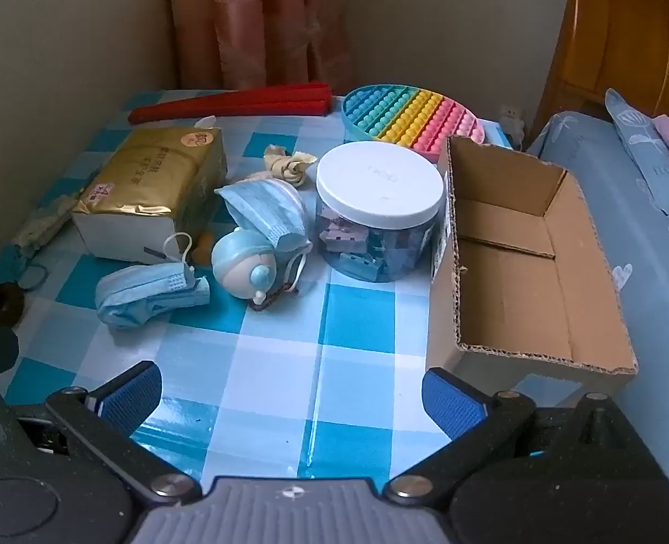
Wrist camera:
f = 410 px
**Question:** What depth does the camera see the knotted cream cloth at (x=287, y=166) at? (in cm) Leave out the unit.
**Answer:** 37.1

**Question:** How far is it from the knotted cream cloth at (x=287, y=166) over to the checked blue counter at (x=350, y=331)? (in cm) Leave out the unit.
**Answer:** 17.6

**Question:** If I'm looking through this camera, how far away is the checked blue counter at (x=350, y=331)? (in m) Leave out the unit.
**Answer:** 0.282

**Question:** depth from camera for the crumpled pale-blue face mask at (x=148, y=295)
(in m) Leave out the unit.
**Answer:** 0.250

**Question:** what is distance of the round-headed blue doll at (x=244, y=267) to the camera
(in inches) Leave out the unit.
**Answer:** 10.4

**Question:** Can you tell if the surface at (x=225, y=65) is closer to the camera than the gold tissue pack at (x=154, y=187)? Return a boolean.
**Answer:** false

